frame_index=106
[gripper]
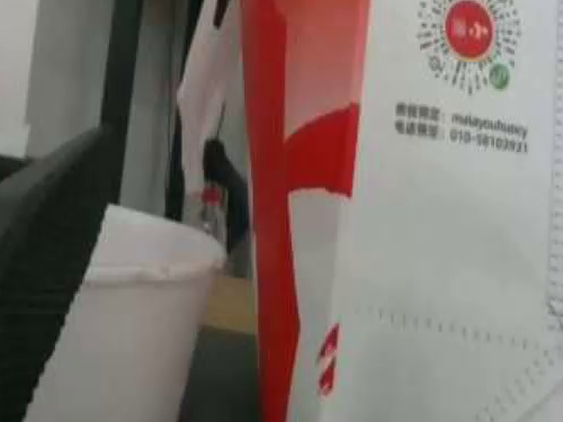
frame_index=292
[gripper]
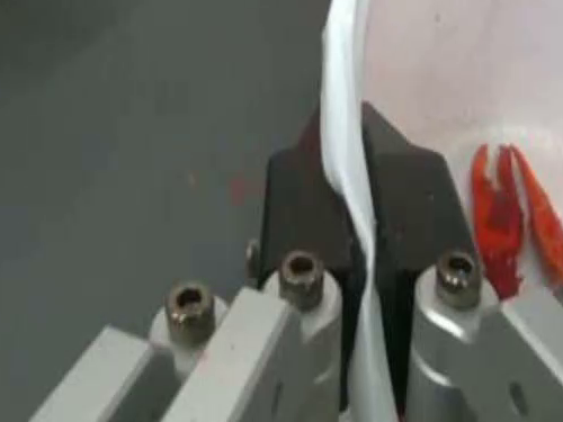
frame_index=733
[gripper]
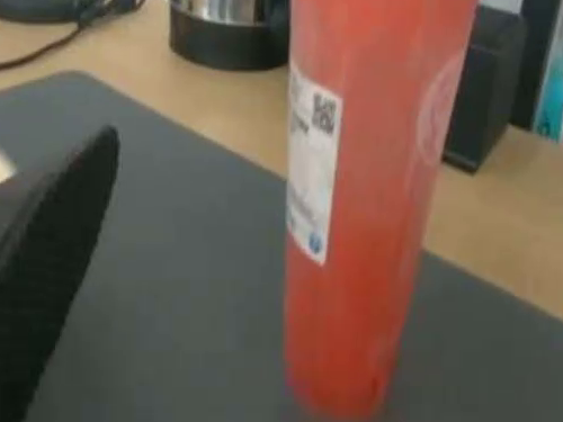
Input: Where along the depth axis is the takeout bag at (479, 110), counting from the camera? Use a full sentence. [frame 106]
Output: In camera coordinates, the takeout bag at (479, 110) has a depth of 0.272 m.
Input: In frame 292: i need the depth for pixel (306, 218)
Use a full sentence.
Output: The picture puts pixel (306, 218) at a depth of 0.105 m.
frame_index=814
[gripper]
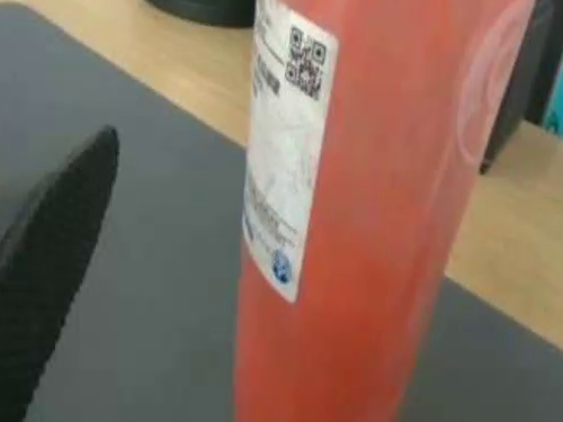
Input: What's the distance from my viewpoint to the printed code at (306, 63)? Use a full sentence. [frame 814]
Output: The printed code at (306, 63) appears at a camera distance of 0.129 m.
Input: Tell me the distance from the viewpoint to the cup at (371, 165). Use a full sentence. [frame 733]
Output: The distance from the camera to the cup at (371, 165) is 0.216 m.
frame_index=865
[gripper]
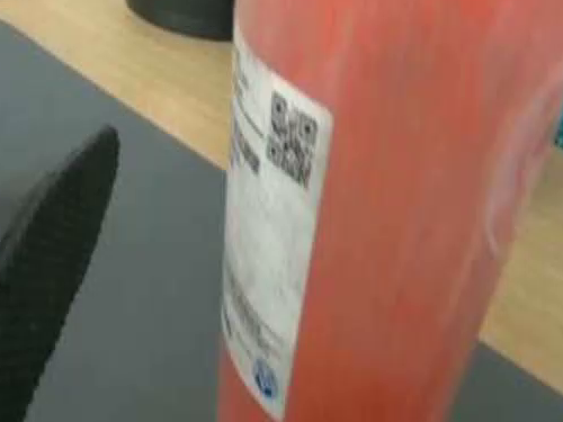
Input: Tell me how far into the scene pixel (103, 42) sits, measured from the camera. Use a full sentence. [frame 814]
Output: In camera coordinates, pixel (103, 42) has a depth of 0.453 m.
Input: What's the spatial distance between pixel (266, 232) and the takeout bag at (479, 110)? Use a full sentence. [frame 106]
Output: Measured in 3D, the distance from pixel (266, 232) to the takeout bag at (479, 110) is 0.126 m.
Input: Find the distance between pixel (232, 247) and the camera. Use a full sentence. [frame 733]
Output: The distance from the camera to pixel (232, 247) is 0.366 m.
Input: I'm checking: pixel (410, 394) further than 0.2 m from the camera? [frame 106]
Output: yes
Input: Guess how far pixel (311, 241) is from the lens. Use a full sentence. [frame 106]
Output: From the look of it, pixel (311, 241) is 0.287 m from the camera.
